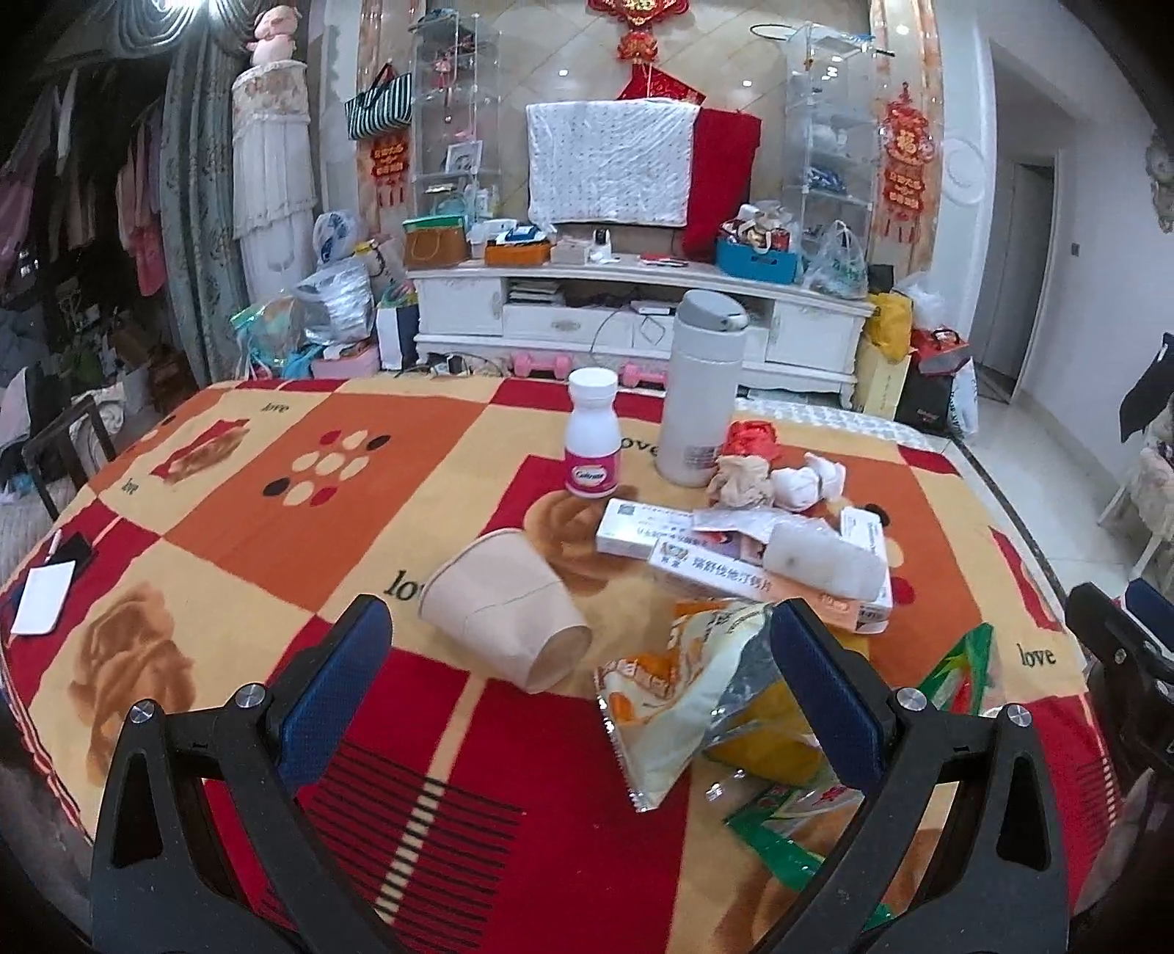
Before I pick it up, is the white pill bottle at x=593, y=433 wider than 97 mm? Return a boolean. false
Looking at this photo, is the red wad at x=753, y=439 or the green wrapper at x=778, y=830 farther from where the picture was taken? red wad
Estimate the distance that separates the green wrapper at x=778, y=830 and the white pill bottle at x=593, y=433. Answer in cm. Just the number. 31.4
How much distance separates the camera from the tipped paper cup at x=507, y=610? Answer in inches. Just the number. 9.4
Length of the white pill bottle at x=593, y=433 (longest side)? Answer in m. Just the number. 0.114
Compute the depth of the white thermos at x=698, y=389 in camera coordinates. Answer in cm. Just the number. 36.5
